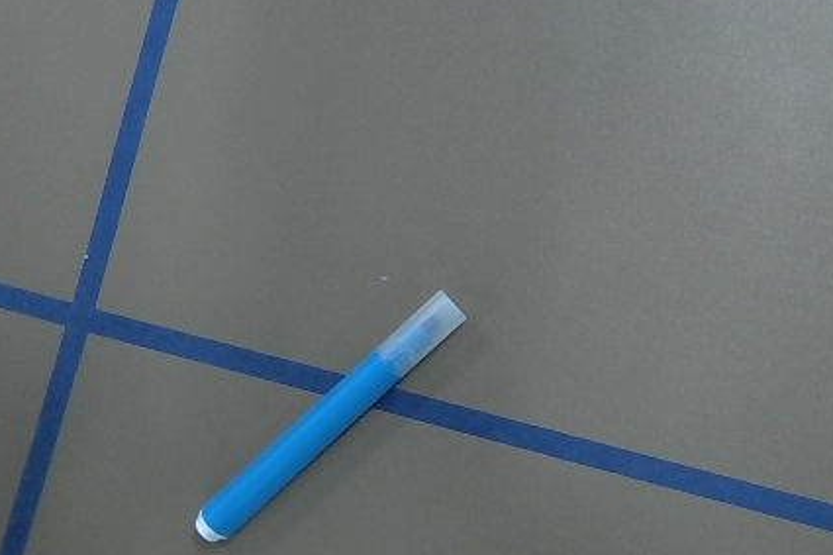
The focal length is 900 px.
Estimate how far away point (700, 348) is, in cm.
35.3
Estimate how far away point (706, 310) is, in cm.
35.4
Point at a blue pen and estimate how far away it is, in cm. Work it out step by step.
Position in the image: (326, 424)
Opposite edges: (201, 536), (454, 304)
Apparent size = √((454 − 201)² + (536 − 304)²) = 343 px
Real size ≈ 13.2 cm
Distance from the camera = focal length × real size / apparent size = 900 × 13.2 / 343 = 34.6 cm
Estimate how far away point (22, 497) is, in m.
0.367
